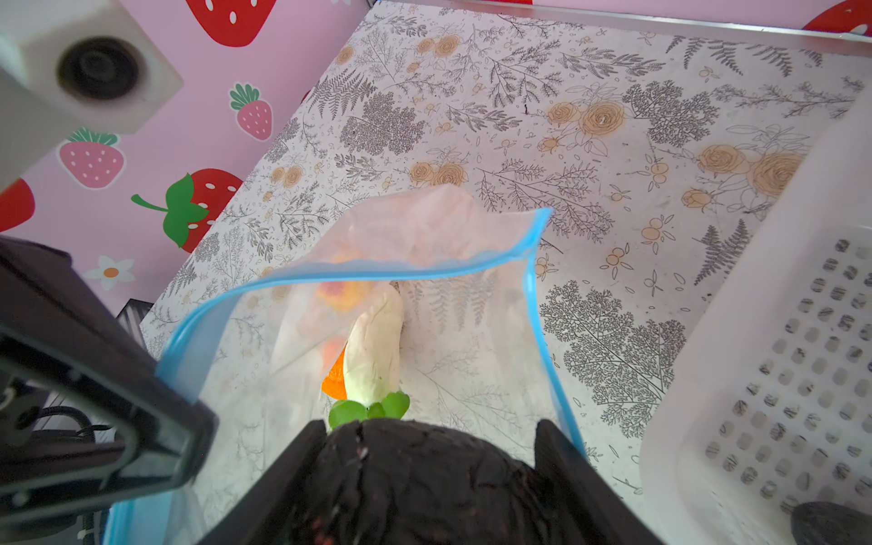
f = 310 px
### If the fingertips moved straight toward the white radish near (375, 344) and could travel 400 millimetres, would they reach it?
yes

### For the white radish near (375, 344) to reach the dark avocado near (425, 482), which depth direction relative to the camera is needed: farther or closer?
closer

